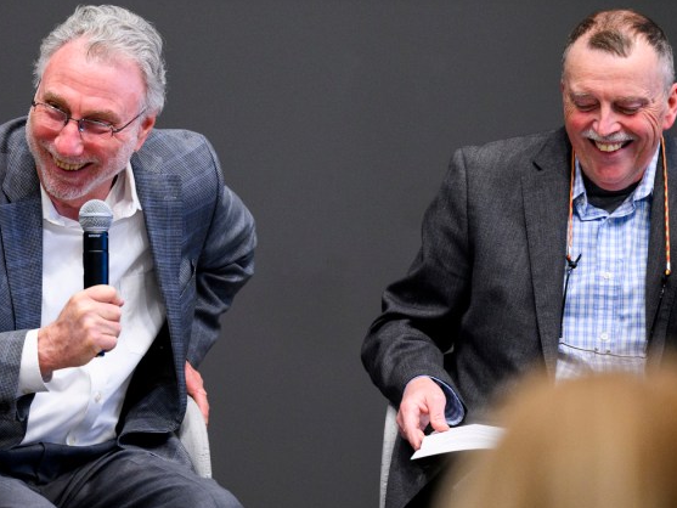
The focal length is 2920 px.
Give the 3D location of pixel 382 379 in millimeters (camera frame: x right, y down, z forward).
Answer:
(95, 274, 6358)

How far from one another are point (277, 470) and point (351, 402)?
31cm

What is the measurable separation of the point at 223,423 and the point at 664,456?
22.0 ft

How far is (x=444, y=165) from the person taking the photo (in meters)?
8.93

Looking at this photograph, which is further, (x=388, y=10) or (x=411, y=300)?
(x=388, y=10)

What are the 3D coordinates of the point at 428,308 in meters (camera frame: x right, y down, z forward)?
(0.20, 0.12, 6.61)

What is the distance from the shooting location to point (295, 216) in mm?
8899

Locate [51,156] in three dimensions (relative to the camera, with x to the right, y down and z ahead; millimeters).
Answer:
(-574, -196, 5854)

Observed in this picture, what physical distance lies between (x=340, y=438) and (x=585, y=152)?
9.04ft

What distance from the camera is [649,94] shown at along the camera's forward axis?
637cm

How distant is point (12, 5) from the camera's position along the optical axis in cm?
857

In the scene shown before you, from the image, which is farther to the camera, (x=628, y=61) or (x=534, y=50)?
(x=534, y=50)

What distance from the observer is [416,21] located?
877cm

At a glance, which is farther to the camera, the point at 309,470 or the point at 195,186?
the point at 309,470

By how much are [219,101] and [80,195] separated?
2.86m

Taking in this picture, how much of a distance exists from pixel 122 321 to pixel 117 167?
0.34 meters

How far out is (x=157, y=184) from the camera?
6.25 metres

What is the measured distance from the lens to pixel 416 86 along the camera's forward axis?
883 centimetres

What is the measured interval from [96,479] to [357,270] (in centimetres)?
313

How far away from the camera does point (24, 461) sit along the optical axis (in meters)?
5.90

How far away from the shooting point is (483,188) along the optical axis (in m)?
6.55
